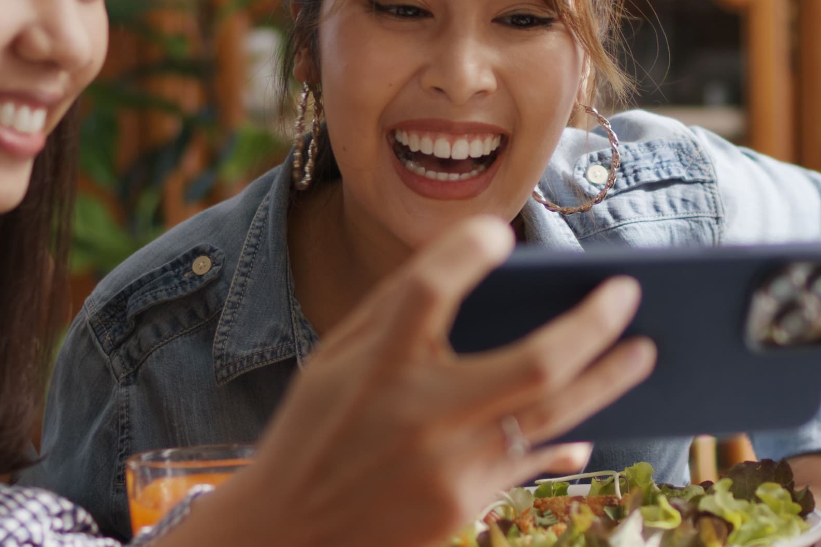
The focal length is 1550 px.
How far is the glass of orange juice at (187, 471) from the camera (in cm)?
103.9
